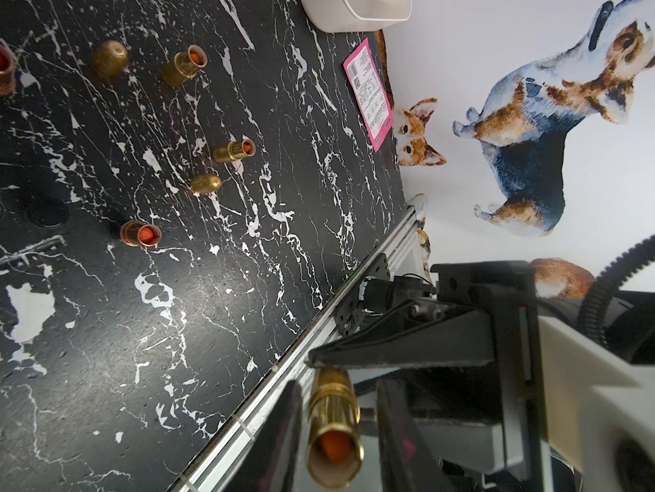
The z-distance from the camera to the surface at (20, 144) is 21 centimeters.
The surface at (536, 379) has a depth from the camera of 12 centimeters.
The surface at (44, 120) is at a depth of 22 centimeters.
The picture puts the surface at (613, 467) at a depth of 7 centimeters.
